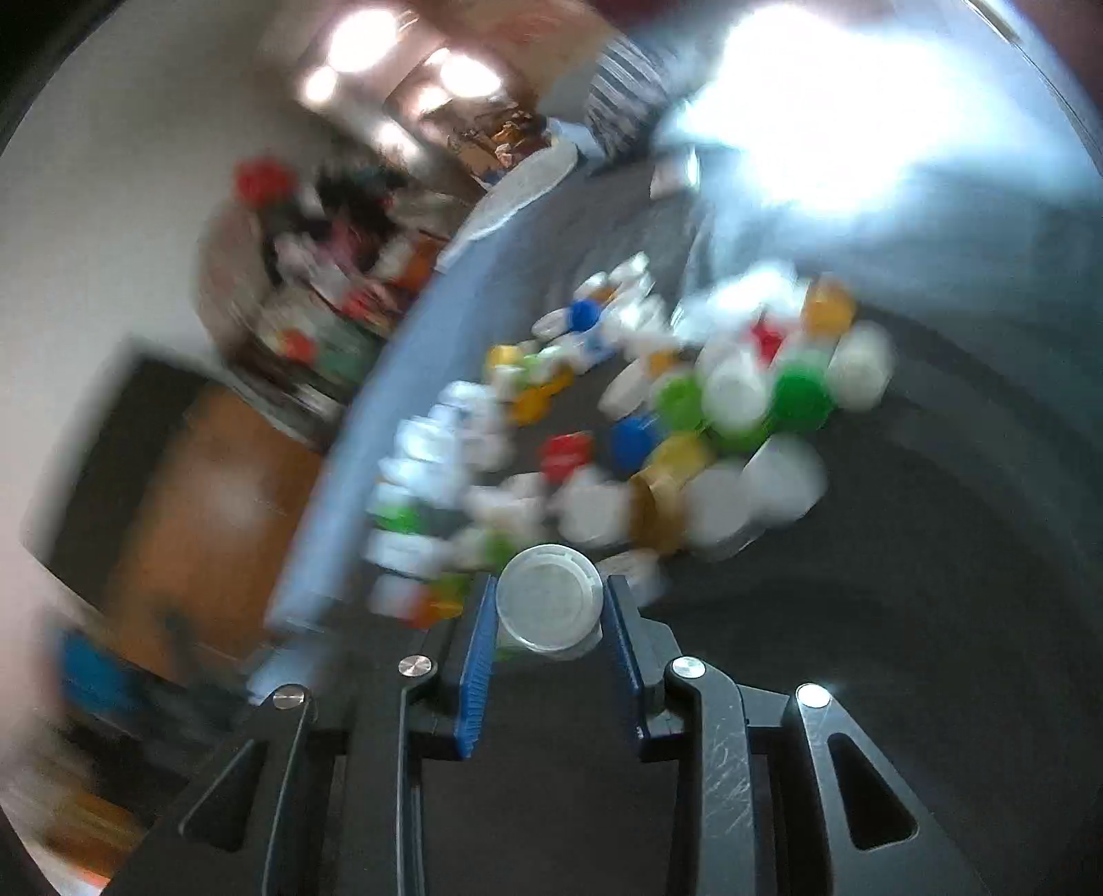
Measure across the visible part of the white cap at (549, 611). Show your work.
True size: about 3.1 cm
Edge pixels: (549, 544), (549, 653)
Size in pixels = 653 - 544 = 109 px
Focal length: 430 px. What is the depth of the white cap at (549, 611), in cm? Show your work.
Depth = focal length * true size / size in pixels = 430 * 3.1 / 109 = 12.2 cm
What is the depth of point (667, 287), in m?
0.285
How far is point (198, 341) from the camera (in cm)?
111.7
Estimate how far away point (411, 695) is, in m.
0.071
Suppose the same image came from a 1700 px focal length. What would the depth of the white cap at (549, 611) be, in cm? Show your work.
Depth = focal length * true size / size in pixels = 1700 * 3.1 / 109 = 48.3 cm
